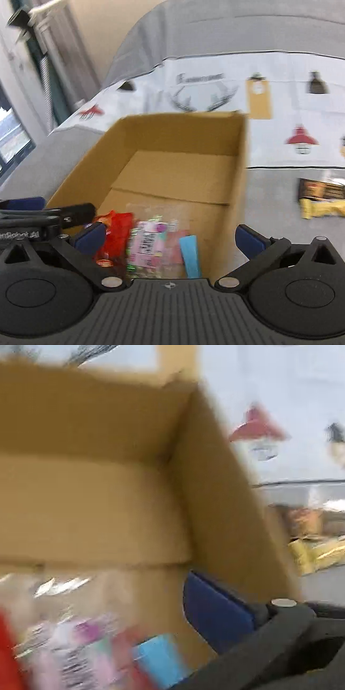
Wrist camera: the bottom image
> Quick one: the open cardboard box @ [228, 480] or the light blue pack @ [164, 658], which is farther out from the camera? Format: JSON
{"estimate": "open cardboard box"}
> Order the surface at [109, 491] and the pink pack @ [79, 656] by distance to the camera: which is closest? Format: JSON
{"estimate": "pink pack @ [79, 656]"}
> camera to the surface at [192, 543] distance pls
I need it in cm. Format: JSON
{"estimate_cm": 40.7}
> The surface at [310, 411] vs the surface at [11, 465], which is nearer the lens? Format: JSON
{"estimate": "surface at [11, 465]"}
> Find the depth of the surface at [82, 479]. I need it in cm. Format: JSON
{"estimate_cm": 42.9}
